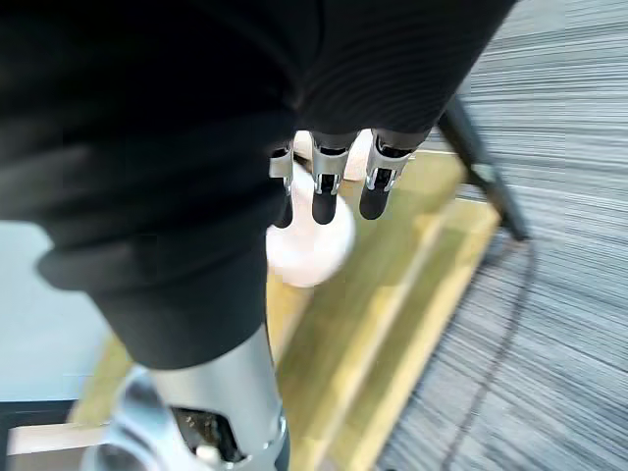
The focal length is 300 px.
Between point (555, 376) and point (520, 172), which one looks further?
point (520, 172)

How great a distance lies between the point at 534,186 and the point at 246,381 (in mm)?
630

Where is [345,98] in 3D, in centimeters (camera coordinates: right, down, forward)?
(0.9, -3.4, 6.6)

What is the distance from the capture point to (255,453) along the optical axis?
0.066 m

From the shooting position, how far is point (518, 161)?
1.786 ft

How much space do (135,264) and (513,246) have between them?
611mm

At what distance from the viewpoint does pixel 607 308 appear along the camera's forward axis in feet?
1.355

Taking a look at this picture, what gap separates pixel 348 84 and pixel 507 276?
568 mm

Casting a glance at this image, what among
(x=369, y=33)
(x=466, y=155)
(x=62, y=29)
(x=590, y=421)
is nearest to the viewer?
(x=62, y=29)

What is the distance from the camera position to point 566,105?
51.1 centimetres

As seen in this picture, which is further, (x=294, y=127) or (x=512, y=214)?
(x=512, y=214)

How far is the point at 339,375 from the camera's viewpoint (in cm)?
38.6

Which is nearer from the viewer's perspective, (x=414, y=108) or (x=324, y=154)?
(x=414, y=108)

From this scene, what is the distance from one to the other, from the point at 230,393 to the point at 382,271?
0.342 m

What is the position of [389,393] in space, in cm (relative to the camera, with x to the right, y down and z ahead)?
(14.0, 24.6, 49.8)

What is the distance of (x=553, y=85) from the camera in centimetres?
53.5

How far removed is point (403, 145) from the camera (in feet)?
0.338

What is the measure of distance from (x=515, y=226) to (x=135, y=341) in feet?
1.823

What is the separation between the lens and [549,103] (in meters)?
0.534

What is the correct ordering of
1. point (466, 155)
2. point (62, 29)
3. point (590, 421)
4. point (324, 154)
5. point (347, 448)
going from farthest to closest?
point (347, 448), point (590, 421), point (466, 155), point (324, 154), point (62, 29)

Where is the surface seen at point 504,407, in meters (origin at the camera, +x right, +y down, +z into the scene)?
(0.317, 0.254, 0.468)

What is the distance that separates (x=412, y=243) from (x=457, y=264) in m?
0.153

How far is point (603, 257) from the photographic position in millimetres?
428
